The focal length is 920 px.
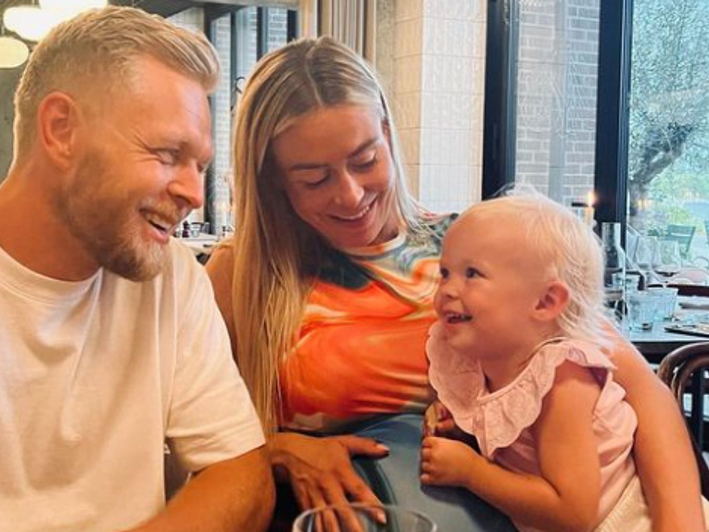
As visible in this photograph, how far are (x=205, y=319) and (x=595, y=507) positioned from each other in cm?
60

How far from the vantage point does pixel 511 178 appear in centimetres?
544

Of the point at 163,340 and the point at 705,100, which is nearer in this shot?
the point at 163,340

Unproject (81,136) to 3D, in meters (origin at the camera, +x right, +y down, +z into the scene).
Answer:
(-0.34, -0.16, 1.13)

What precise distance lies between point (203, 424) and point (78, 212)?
13.4 inches

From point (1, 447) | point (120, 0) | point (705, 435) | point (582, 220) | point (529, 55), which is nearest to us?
point (1, 447)

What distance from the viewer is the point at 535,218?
4.38 ft

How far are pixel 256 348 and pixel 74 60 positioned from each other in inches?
21.5

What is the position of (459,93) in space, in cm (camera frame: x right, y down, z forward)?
(62, -103, 546)

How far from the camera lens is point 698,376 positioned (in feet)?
8.38

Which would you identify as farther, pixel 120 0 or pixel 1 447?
pixel 120 0

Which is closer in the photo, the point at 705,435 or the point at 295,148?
the point at 295,148

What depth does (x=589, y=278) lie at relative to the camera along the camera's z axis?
135 centimetres

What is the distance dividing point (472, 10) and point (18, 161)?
4.64m

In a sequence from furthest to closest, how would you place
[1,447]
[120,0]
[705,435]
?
[120,0] > [705,435] > [1,447]

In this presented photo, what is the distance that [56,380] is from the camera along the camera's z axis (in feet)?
3.88

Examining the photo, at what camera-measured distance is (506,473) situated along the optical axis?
1246 mm

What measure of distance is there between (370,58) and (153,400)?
183 inches

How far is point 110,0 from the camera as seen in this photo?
246 inches

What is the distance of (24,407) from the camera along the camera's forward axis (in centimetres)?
117

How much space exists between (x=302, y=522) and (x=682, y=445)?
0.81m

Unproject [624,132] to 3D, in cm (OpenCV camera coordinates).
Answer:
(147, -72, 502)

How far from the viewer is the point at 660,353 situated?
284cm
